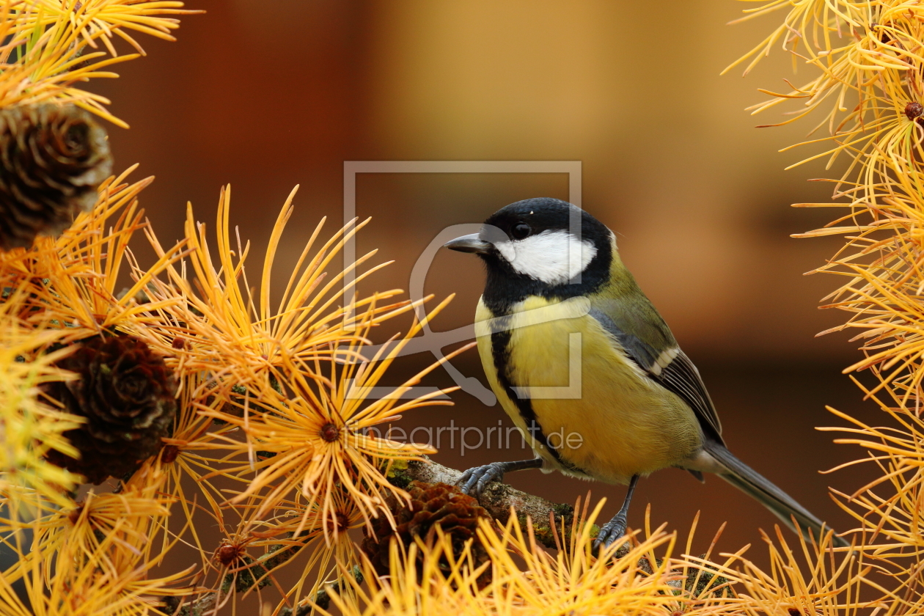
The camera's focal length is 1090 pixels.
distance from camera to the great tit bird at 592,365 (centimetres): 26
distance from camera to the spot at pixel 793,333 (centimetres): 38
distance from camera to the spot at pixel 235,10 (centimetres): 35
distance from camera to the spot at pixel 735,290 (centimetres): 37
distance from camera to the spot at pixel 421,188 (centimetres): 38
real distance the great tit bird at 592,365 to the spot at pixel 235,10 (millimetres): 178
